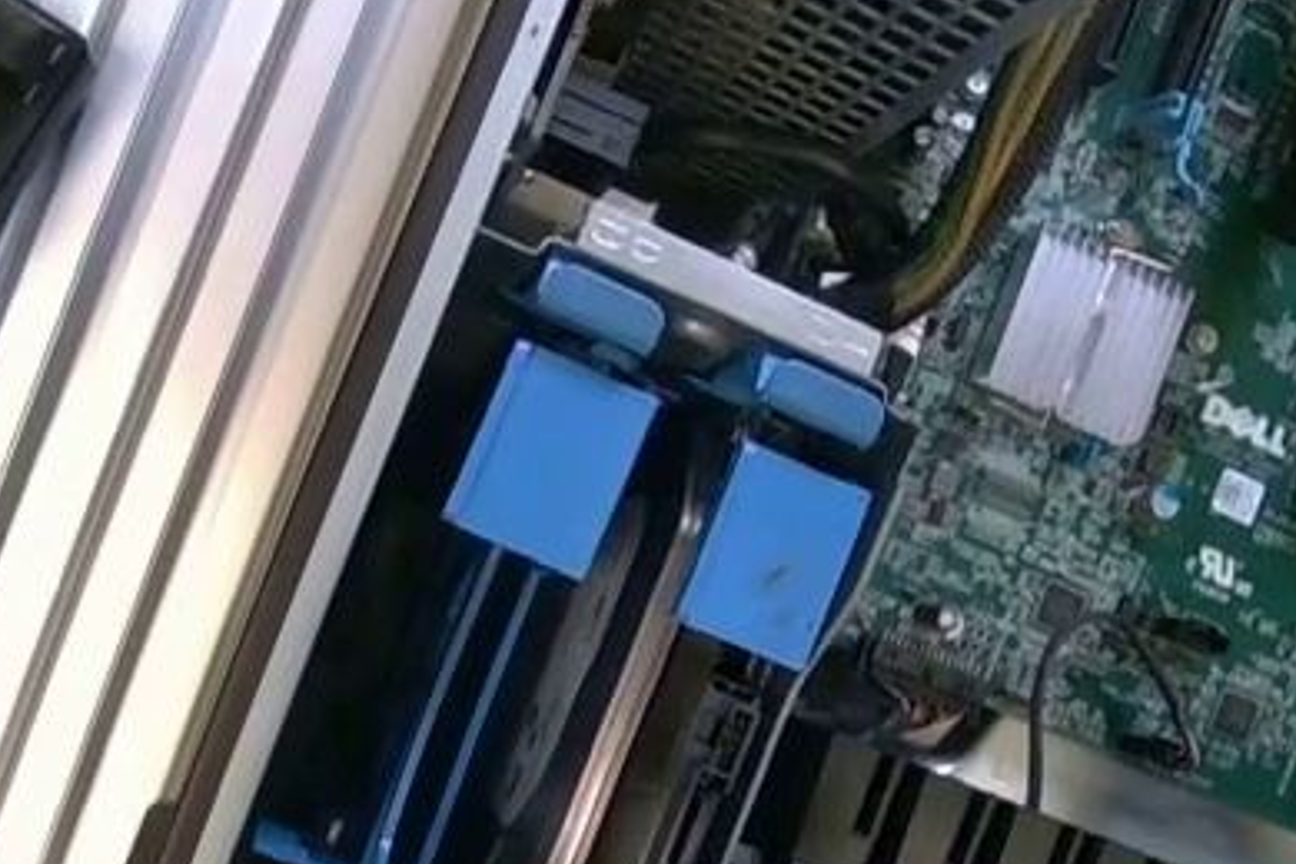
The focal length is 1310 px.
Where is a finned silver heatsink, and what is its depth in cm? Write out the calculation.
Location: (1094, 317)
Endpoints: (1060, 417), (1118, 251)
Size in pixels = sqrt((1118 - 1060)**2 + (417 - 251)**2) = 176 px
Physical size ~ 4.4 cm
Depth = focal length * physical size / size in pixels = 1310 * 4.4 / 176 = 32.8 cm
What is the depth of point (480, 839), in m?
0.21
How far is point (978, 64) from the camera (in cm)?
20.2
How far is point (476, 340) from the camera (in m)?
0.18
